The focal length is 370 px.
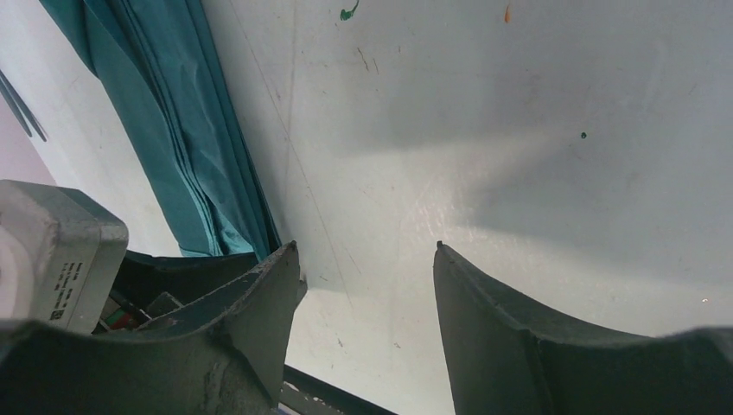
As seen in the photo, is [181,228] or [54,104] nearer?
[181,228]

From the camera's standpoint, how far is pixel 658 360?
39 millimetres

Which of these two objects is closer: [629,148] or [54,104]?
[629,148]

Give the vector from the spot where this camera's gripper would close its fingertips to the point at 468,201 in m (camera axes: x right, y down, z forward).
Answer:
(0.042, -0.019, 0.002)

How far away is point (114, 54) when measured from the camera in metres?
0.266

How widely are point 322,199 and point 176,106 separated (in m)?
0.134

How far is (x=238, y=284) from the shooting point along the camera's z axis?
100mm

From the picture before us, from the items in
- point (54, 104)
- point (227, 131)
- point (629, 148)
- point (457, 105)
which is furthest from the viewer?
point (54, 104)

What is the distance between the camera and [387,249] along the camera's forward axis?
0.194 m

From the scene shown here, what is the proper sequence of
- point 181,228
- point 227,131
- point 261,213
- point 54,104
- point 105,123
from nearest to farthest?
point 227,131 < point 261,213 < point 181,228 < point 105,123 < point 54,104

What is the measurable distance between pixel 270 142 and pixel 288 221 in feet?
0.177

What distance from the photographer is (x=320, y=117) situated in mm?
182

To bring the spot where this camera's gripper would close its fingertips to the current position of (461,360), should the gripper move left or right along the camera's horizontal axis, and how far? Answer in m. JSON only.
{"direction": "right", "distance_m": 0.028}

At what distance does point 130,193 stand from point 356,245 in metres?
0.336

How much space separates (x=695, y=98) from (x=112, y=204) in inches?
22.43

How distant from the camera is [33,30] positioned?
0.374 meters

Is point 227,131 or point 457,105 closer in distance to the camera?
point 457,105

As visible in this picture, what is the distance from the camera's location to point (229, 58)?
204 mm

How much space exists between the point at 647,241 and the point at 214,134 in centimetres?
22.1

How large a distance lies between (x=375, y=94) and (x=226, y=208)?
15.7 centimetres

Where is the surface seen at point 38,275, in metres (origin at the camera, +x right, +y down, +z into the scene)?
(-0.100, 0.020, 0.111)

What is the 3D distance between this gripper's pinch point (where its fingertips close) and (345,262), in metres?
0.076

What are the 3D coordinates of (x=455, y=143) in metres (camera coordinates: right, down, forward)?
(0.033, -0.025, 0.143)

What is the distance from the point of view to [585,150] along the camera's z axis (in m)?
0.117

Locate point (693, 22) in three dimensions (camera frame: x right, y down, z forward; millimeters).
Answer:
(79, -45, 90)

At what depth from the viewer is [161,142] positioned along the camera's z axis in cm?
28.6

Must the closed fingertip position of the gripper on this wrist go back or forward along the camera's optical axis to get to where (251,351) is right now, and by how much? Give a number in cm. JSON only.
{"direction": "back", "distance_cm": 6.1}
